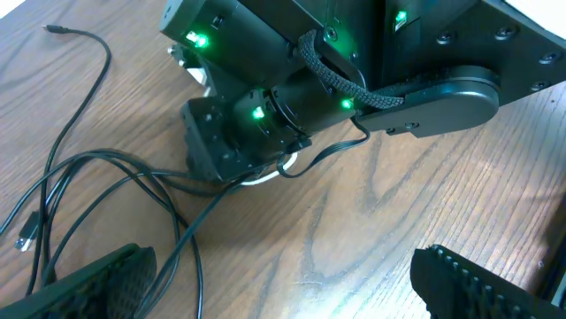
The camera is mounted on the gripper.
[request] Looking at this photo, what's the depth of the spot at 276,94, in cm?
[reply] 18.1 centimeters
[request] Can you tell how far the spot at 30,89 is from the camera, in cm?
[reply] 37.1 centimeters
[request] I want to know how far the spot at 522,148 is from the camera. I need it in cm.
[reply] 30.4 centimeters
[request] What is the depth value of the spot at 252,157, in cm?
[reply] 22.2 centimeters
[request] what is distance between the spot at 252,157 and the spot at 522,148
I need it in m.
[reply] 0.291 meters
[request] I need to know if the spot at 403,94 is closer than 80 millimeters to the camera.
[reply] no
